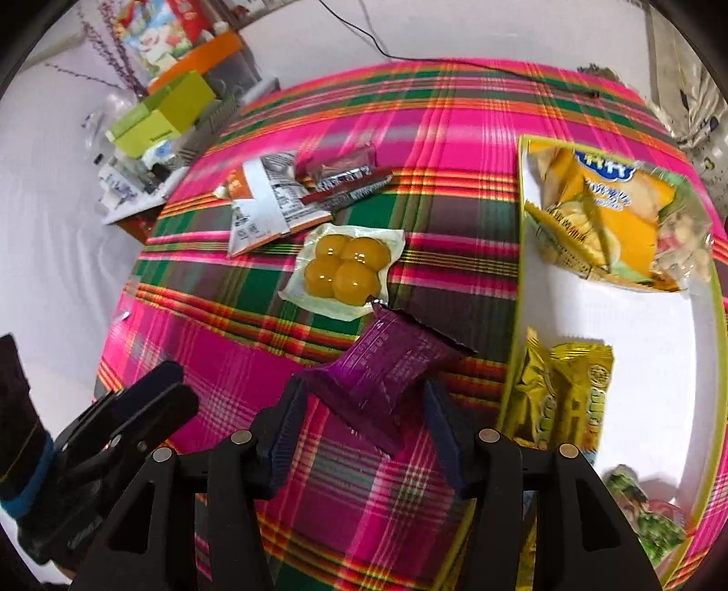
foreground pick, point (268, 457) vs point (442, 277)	Point (268, 457)
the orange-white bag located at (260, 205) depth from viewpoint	19.0 centimetres
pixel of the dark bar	(346, 182)
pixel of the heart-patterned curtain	Heart-patterned curtain not found
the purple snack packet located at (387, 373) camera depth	11.8 centimetres
